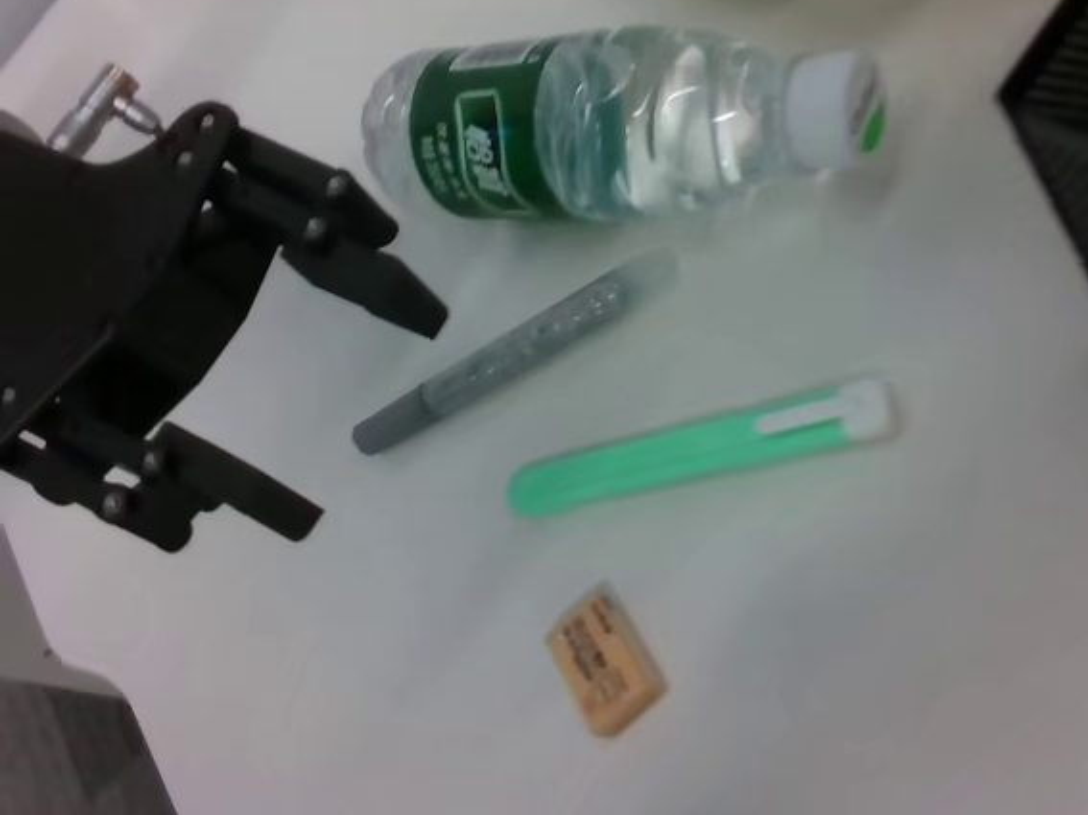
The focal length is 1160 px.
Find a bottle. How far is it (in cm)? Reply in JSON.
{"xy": [607, 125], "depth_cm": 34.5}
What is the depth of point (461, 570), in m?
0.37
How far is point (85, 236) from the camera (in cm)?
25.2
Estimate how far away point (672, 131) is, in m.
0.34
